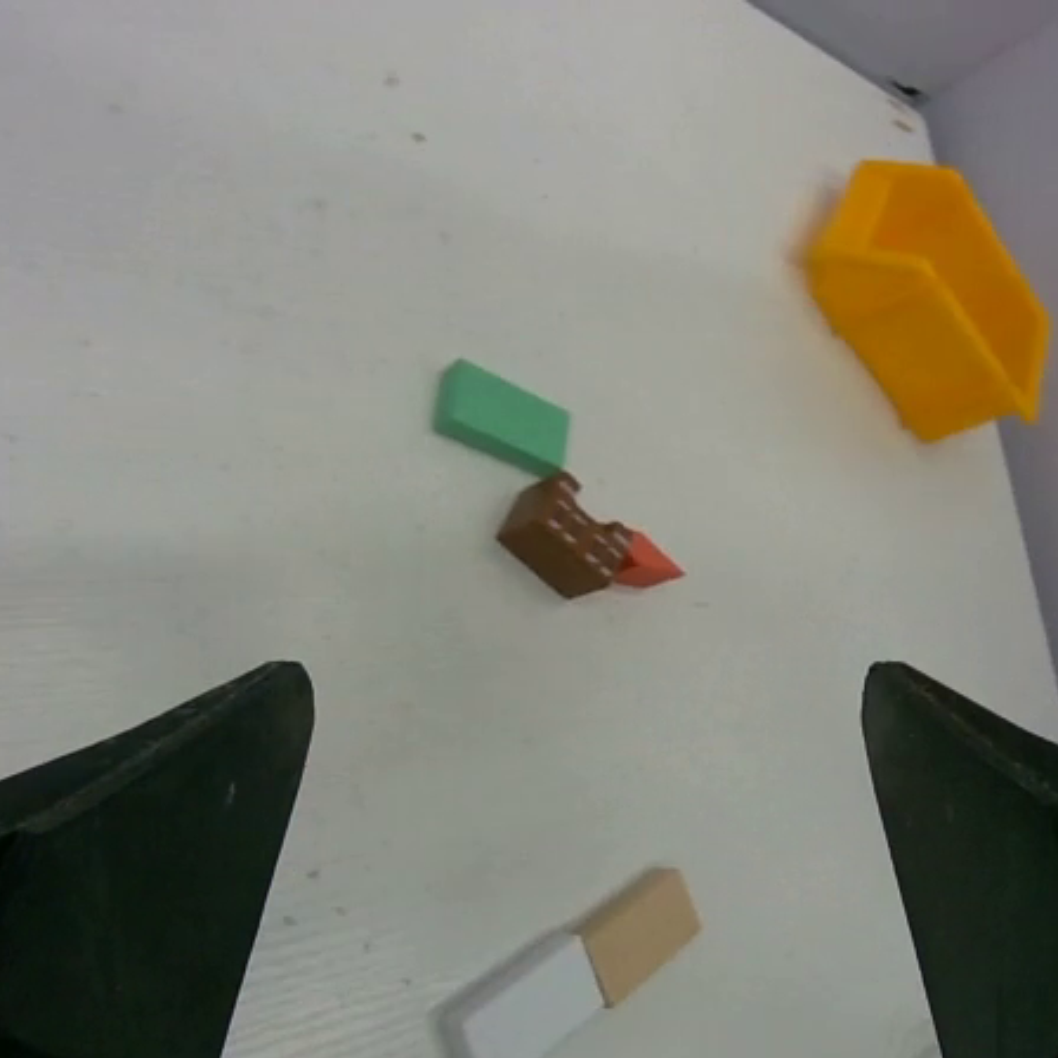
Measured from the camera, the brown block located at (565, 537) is 14.9 inches away.
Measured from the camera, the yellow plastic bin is 22.2 inches away.
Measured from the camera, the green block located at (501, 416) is 15.4 inches away.
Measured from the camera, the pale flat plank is 14.1 inches away.
